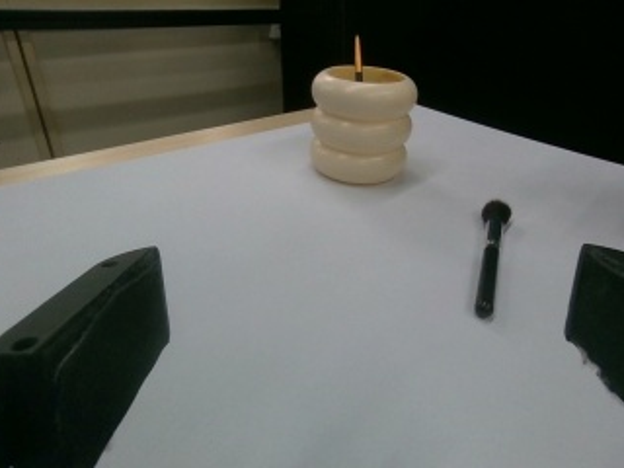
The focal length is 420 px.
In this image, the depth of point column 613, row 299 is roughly 8.0 cm.
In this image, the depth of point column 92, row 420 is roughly 6.7 cm.
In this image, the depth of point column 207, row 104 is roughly 170.4 cm.
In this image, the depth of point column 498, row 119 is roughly 96.3 cm.
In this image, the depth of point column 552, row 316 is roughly 27.0 cm.
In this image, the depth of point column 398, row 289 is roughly 28.7 cm.
